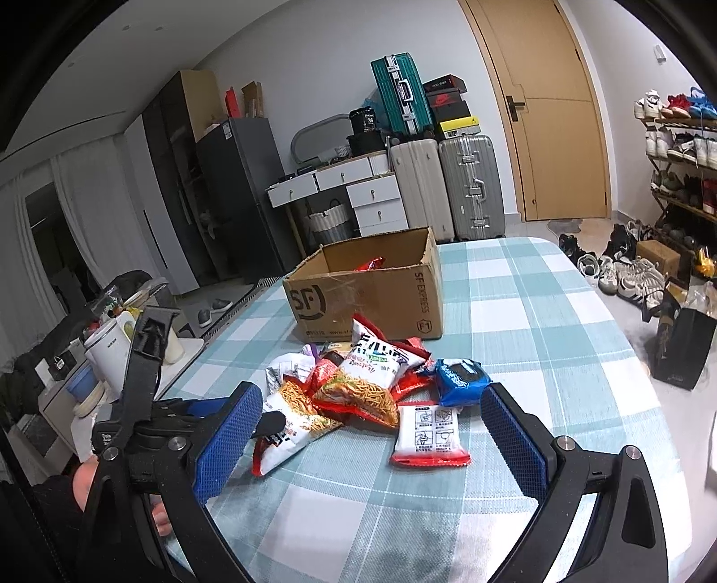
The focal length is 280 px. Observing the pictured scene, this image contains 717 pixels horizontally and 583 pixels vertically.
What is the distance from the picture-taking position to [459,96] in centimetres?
133.0

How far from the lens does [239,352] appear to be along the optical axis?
1.456ft

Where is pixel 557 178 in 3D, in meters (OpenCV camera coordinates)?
(1.511, -1.077, 1.664)

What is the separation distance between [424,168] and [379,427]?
1655 millimetres

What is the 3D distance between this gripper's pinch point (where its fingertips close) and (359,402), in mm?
108

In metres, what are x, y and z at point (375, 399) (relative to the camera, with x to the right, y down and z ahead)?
(0.004, 0.074, 0.223)

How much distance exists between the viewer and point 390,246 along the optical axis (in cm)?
43.9

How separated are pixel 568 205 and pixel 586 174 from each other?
346 millimetres

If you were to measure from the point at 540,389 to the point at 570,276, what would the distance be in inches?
9.95

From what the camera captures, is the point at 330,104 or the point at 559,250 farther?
the point at 330,104

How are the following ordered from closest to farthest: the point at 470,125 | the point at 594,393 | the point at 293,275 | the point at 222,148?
the point at 594,393
the point at 293,275
the point at 470,125
the point at 222,148

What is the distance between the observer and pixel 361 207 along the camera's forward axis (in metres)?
1.792

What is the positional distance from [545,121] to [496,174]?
2.880ft

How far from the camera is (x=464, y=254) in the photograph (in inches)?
21.16

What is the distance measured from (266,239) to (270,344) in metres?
1.869

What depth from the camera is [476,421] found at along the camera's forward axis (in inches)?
8.67

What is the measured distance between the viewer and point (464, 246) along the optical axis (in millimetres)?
573

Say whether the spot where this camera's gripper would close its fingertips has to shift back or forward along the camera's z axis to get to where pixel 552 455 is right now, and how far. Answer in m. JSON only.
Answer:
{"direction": "back", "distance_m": 0.070}

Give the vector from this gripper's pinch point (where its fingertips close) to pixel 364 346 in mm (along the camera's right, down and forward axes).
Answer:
(-7, -5, 114)

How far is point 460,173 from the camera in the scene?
1480mm

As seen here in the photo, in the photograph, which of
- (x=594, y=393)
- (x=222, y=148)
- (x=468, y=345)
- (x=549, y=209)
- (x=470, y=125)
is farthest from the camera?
(x=549, y=209)

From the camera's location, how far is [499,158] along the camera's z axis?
174.2cm

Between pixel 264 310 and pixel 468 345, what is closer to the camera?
pixel 468 345

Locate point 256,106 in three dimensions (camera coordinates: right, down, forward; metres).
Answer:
(-1.022, -1.834, 1.799)

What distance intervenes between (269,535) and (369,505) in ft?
0.302

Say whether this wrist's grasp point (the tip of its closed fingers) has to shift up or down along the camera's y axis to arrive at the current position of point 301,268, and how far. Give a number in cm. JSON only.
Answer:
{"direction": "up", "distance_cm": 10.0}

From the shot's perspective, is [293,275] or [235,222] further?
[235,222]
